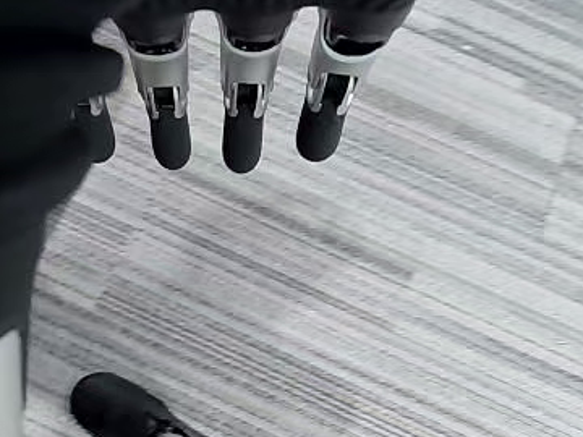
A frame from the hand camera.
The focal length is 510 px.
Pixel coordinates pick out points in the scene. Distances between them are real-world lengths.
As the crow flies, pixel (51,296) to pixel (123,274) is 8 cm.
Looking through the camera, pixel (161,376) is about 51 cm away.
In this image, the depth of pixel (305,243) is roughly 60 cm.
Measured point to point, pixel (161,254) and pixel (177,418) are 18 cm apart.
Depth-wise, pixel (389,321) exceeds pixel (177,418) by 10 cm.
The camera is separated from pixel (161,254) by 55 cm.
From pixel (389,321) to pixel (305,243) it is 13 cm.
